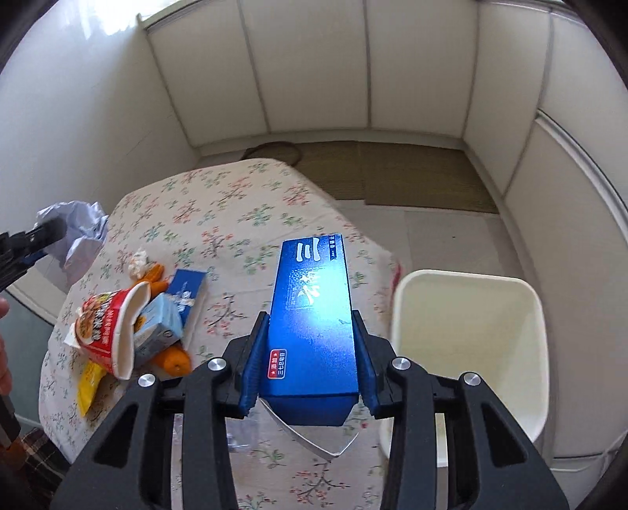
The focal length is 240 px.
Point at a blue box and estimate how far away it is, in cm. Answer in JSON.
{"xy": [308, 385], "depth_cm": 8.0}
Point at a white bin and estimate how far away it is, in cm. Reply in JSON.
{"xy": [454, 323], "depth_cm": 28.9}
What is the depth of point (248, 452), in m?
0.179
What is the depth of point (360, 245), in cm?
30.7
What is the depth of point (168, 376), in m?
0.229
